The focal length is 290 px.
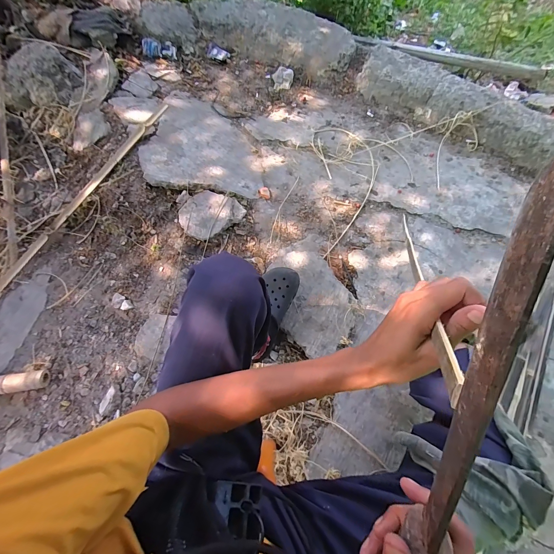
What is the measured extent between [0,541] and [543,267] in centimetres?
34.7

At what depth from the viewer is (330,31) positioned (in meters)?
1.405

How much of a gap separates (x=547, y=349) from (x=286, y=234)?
91.5 cm

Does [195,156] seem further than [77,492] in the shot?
Yes

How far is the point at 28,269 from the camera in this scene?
1.059 m

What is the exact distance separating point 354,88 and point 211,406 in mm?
1538

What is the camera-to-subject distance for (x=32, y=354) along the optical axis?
964mm

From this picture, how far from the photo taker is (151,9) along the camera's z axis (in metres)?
1.388

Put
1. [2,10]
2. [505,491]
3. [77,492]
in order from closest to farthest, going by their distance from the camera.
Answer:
[77,492]
[505,491]
[2,10]

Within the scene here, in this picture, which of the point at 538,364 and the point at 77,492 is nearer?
the point at 77,492

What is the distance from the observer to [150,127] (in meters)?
1.143

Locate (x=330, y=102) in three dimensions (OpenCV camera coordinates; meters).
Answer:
(0.251, -0.826, 1.359)

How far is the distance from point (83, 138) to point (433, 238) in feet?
4.743

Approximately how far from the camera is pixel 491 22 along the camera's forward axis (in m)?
1.625

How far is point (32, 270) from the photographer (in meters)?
1.060

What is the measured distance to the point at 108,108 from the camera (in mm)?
1186

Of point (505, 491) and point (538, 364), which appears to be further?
point (538, 364)

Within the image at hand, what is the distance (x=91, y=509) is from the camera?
22.6 cm

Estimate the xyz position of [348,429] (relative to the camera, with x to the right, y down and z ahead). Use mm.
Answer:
(199, 424, 798)

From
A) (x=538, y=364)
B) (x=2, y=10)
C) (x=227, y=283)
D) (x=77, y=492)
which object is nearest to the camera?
(x=77, y=492)

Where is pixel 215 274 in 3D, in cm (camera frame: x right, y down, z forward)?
(-8.1, -0.4, 38.1)

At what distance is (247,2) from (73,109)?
1.048 m

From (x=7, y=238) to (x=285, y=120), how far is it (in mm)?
1209
